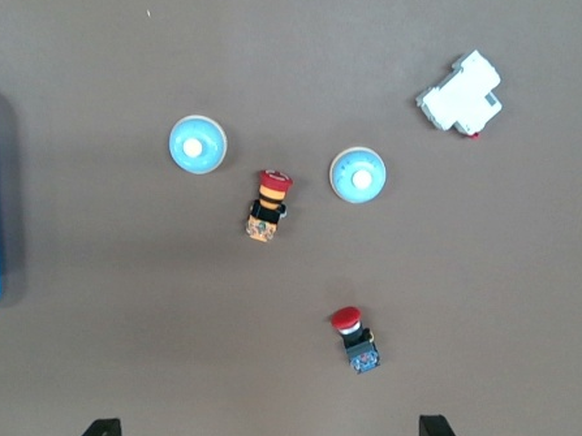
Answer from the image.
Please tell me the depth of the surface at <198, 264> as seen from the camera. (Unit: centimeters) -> Its depth is about 61.7 centimeters.
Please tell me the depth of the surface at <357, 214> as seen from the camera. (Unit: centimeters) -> Its depth is about 60.0 centimeters.
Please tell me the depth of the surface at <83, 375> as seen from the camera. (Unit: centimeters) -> Its depth is about 65.5 centimeters.
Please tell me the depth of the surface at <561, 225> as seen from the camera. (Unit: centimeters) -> Its depth is about 59.9 centimeters.
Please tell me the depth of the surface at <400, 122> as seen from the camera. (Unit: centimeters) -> Its depth is about 57.5 centimeters.
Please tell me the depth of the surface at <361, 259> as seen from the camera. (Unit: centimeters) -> Its depth is about 61.4 centimeters.
